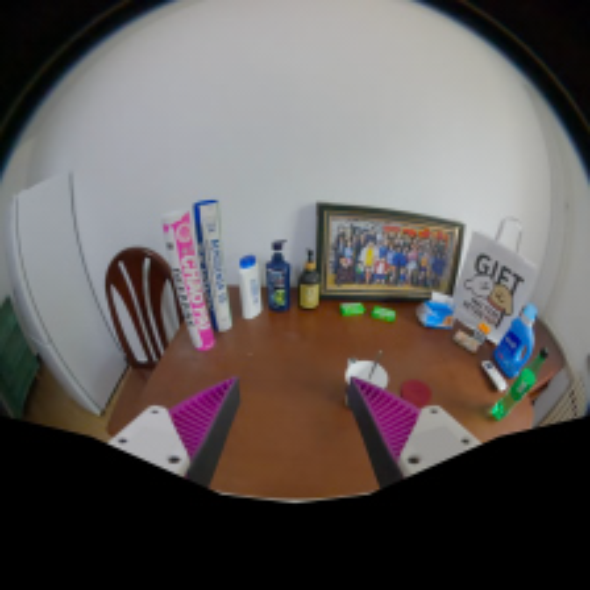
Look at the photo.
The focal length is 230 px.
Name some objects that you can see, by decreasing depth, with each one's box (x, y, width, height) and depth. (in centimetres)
- framed group photo: [316, 203, 148, 97]; 80.7 cm
- green small box: [340, 303, 26, 13]; 78.9 cm
- brown wooden chair: [105, 248, 77, 121]; 78.3 cm
- green small box: [371, 306, 24, 15]; 77.1 cm
- dark blue pump bottle: [266, 240, 24, 71]; 72.2 cm
- white bottle with blue cap: [240, 255, 21, 64]; 68.3 cm
- blue and white tube: [192, 200, 40, 132]; 52.0 cm
- red round coaster: [400, 379, 32, 29]; 49.5 cm
- pink and white tube: [163, 211, 53, 139]; 44.1 cm

